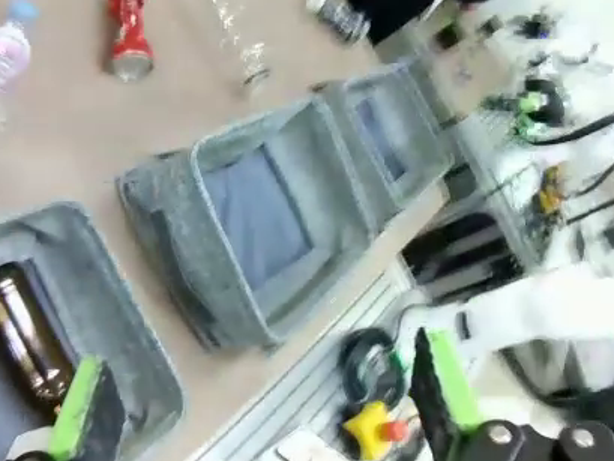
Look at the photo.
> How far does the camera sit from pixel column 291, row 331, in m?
~0.563 m
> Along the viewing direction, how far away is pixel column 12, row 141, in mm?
~481 mm
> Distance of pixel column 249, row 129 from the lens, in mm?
~602 mm
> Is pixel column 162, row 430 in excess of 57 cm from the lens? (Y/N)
N
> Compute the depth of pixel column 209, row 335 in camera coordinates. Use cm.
~57.3 cm
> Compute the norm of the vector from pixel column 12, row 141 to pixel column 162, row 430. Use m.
~0.314 m
